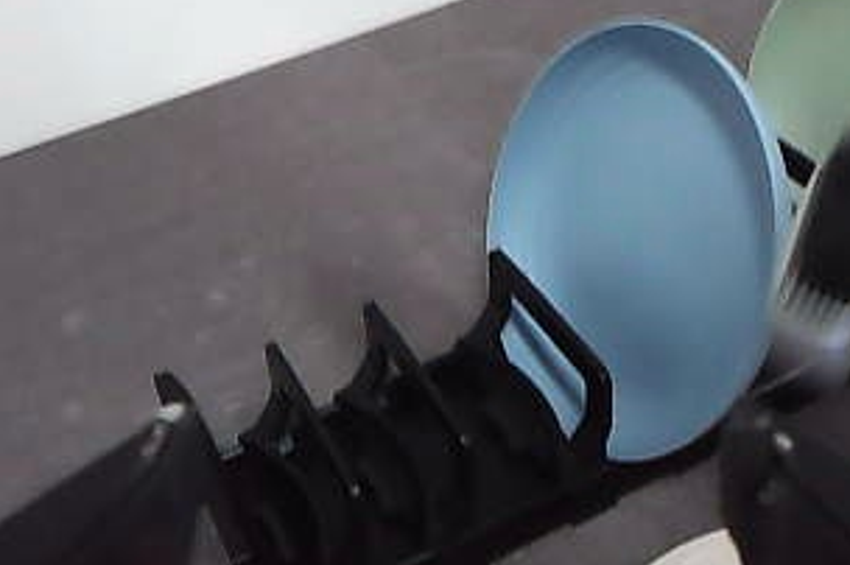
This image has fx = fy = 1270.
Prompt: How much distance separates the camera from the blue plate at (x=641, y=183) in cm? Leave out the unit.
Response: 59.6

